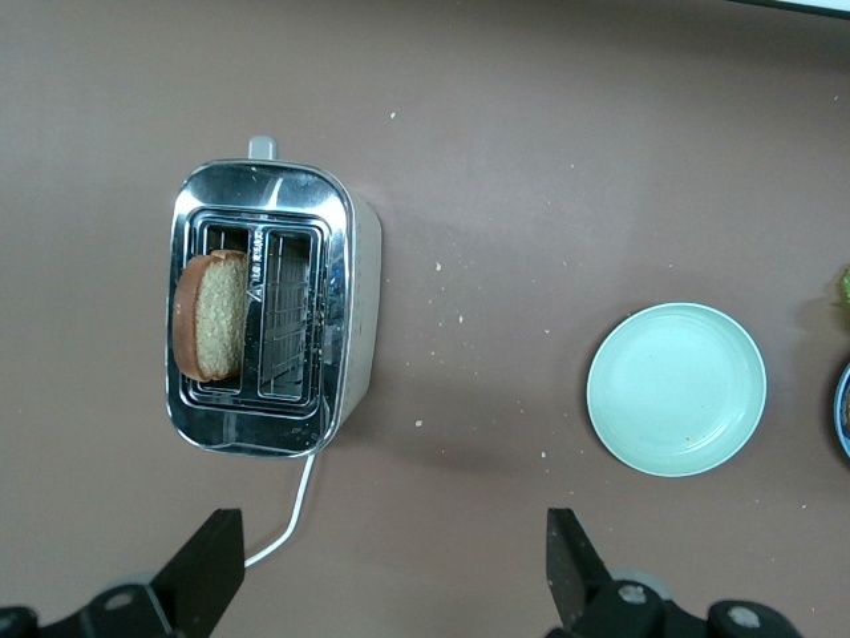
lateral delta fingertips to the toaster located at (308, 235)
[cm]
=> Left by 8.9 cm
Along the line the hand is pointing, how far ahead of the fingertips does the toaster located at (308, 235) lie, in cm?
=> 27.0 cm
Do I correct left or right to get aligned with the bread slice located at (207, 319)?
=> Left
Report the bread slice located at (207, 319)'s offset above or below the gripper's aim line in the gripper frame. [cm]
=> Up by 4.5 cm
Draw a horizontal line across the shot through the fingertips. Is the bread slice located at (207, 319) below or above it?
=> Above
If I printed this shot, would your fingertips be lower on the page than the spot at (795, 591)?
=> No
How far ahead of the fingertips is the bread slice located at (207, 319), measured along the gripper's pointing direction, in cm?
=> 24.1 cm
